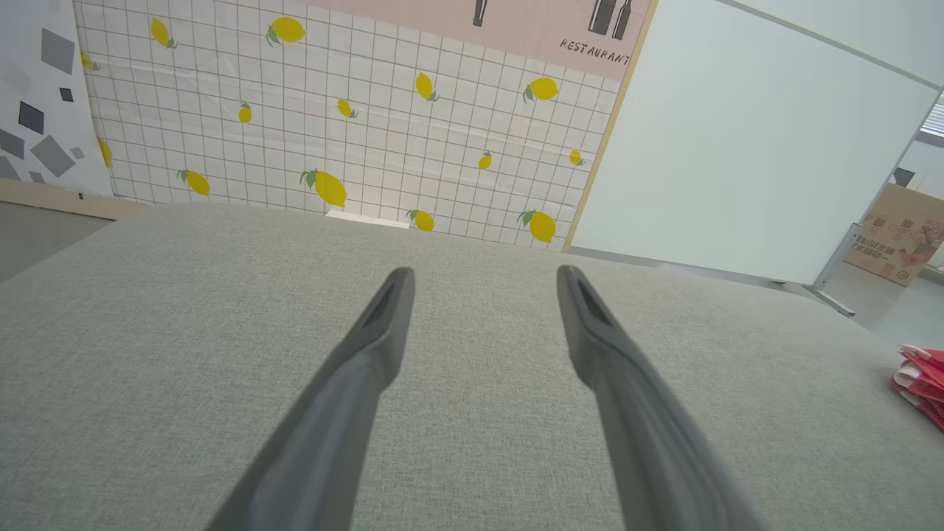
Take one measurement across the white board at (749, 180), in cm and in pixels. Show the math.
True size ≈ 75.0 cm
Endpoints: (717, 268), (803, 34)
Size in the image = sqrt((803 - 717)^2 + (268 - 34)^2) = 249 px
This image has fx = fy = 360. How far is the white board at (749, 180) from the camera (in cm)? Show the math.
Depth = focal length * true size / size in the image = 360 * 75.0 / 249 = 108.4 cm
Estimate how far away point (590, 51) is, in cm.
82.1
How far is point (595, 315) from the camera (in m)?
0.089
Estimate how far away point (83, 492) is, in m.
0.162
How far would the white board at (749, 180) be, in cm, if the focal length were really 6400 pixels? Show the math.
Depth = focal length * true size / size in the image = 6400 * 75.0 / 249 = 1927.7 cm
